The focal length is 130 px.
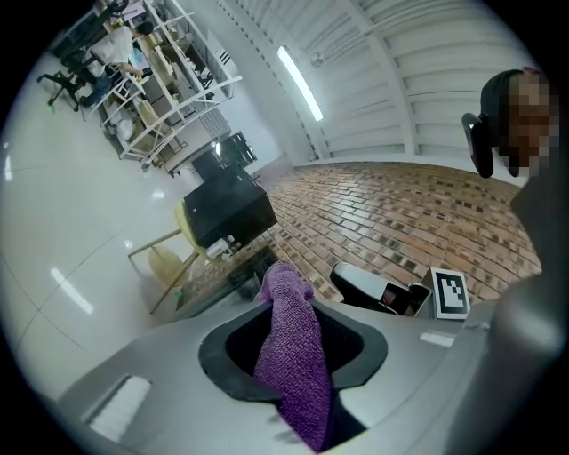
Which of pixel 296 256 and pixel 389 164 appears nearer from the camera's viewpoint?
pixel 296 256

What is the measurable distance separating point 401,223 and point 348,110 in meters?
1.88

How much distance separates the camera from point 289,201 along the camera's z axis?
146.7cm

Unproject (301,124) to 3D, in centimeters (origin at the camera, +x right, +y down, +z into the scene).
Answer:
(27.0, -216.5, 238.7)

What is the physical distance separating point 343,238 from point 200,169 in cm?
408.1

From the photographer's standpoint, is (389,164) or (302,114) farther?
(302,114)

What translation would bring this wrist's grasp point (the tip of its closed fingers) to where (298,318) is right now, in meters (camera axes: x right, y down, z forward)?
(-0.002, 0.002, -0.037)

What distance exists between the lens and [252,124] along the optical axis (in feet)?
9.80

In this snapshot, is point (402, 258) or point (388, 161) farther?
point (388, 161)

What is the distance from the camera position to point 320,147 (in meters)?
2.32

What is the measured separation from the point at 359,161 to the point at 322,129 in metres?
1.22

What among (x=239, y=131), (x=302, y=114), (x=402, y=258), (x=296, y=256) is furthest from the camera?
(x=239, y=131)

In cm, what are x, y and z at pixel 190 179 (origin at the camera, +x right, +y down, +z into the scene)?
(-286.8, -141.3, 327.9)

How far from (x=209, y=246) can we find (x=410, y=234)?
3.493ft

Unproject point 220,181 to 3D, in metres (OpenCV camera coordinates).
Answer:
(-0.456, -0.309, 0.805)

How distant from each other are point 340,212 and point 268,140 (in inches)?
139.57

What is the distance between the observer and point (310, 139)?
241.9cm

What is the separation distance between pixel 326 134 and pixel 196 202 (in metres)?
2.43

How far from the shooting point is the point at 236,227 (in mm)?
749

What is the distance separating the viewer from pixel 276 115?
214.4cm

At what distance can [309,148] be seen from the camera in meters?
2.65

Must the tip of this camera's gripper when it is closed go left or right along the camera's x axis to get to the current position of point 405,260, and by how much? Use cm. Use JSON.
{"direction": "right", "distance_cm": 47.7}

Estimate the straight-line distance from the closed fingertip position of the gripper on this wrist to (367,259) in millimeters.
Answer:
564

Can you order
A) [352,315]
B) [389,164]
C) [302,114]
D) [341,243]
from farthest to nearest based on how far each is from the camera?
1. [302,114]
2. [389,164]
3. [341,243]
4. [352,315]

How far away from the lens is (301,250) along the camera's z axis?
801 millimetres

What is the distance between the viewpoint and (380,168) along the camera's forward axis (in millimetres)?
1097

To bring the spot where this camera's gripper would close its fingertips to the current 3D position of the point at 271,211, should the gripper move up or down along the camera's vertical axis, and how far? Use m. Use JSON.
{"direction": "up", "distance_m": 0.165}
